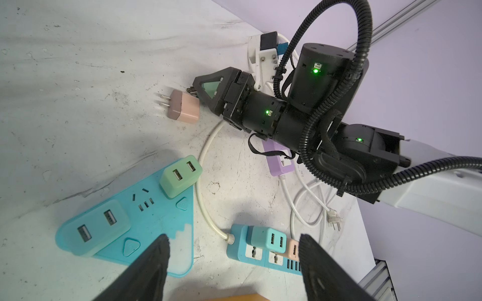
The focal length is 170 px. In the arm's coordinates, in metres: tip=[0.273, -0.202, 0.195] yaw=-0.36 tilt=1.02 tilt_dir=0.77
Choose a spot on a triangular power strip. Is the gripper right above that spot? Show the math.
Triangular power strip: at (156, 223)
Spot straight below the gripper: (161, 236)
Error right in the picture ≈ -0.017 m
Error up in the picture ≈ 0.013 m
Picture right, in the arm's axes = (cos(yaw), sin(yaw)) = (cos(-0.36), sin(-0.36)) = (0.936, -0.352)
Picture up, in the arm's axes = (-sin(yaw), cos(yaw)) = (0.352, 0.936)
Move = error right × picture right + error up × picture up = -0.017 × (0.936, -0.352) + 0.013 × (0.352, 0.936) = (-0.011, 0.018) m
Target = tip + move = (0.273, -0.202) + (-0.011, 0.018) = (0.262, -0.184) m
Length of the move = √((-0.011)² + 0.018²) = 0.021 m
Lined up (within 0.02 m)? 0.021 ≥ 0.02, so no
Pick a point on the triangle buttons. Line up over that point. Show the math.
Triangle buttons: at (132, 246)
Spot straight below the gripper: (161, 236)
Error right in the picture ≈ -0.037 m
Error up in the picture ≈ -0.007 m
Picture right, in the arm's axes = (cos(yaw), sin(yaw)) = (cos(-0.36), sin(-0.36)) = (0.936, -0.352)
Picture up, in the arm's axes = (-sin(yaw), cos(yaw)) = (0.352, 0.936)
Move = error right × picture right + error up × picture up = -0.037 × (0.936, -0.352) + (-0.007) × (0.352, 0.936) = (-0.037, 0.006) m
Target = tip + move = (0.273, -0.202) + (-0.037, 0.006) = (0.236, -0.196) m
Length of the move = √((-0.037)² + 0.006²) = 0.037 m
Lined up already (within 0.02 m)? 0.037 ≥ 0.02, so no
